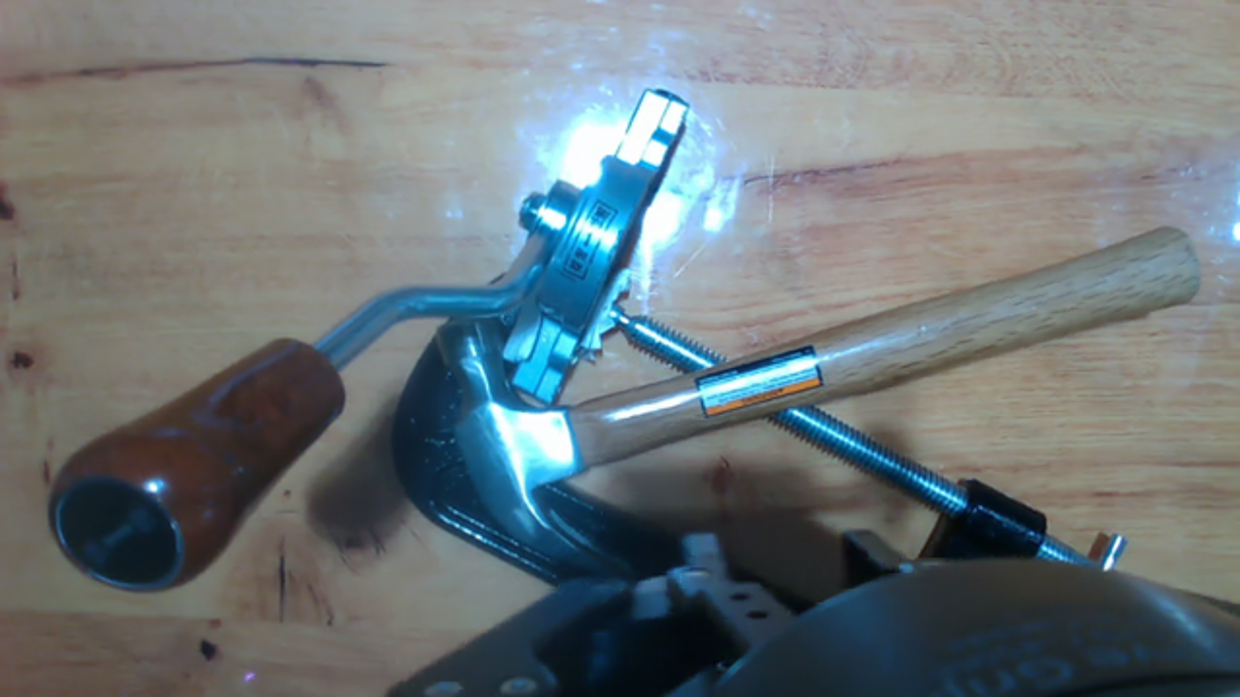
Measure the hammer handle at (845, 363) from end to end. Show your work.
Real span ~ 28.2 cm
Edge pixels: (579, 444), (1194, 258)
Span in pixels = sqrt((1194 - 579)**2 + (444 - 258)**2) = 643 px
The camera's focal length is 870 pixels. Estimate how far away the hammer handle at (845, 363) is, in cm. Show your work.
Depth = focal length * real span / span in pixels = 870 * 28.2 / 643 = 38.2 cm
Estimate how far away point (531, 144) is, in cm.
42.3
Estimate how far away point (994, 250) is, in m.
0.429
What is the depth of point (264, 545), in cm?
43.3
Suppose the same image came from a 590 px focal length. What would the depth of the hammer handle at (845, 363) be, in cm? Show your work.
Depth = focal length * real span / span in pixels = 590 * 28.2 / 643 = 25.9 cm
